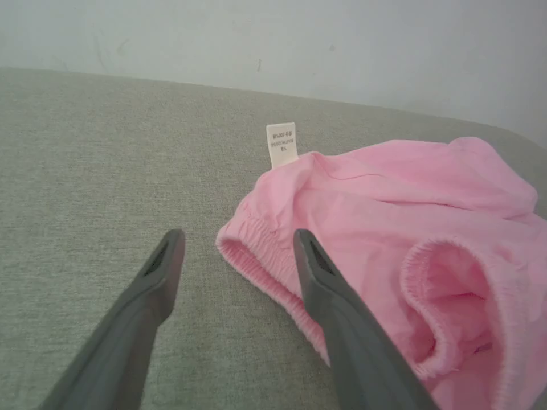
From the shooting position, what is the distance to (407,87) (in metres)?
0.599

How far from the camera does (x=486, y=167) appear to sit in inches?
10.58

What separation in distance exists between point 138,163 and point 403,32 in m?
0.534

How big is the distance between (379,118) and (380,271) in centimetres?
29.2

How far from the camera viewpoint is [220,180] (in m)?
0.209

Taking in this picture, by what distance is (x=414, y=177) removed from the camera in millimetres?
250

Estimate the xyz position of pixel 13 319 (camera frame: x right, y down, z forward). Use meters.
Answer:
(-0.120, 0.053, 0.112)

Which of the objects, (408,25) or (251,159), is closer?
(251,159)

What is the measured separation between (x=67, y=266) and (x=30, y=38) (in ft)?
1.549

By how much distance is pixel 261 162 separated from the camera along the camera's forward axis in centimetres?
24.1

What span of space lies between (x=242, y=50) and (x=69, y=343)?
49.5 centimetres

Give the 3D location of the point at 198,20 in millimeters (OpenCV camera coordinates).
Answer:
(-118, -291, 437)

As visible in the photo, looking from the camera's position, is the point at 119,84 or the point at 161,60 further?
the point at 161,60

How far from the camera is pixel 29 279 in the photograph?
4.94 inches

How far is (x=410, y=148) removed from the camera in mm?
261

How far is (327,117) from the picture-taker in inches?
14.03

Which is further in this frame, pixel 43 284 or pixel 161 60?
pixel 161 60

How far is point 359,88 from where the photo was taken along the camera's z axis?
1.901 ft

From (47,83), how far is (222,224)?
10.39 inches

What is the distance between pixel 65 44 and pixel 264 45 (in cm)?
32.1

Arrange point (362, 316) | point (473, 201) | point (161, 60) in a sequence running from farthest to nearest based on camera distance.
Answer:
1. point (161, 60)
2. point (473, 201)
3. point (362, 316)

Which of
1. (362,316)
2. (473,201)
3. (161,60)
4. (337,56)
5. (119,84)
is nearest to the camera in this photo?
(362,316)

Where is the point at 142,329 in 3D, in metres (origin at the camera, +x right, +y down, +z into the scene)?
(-0.033, 0.032, 0.066)
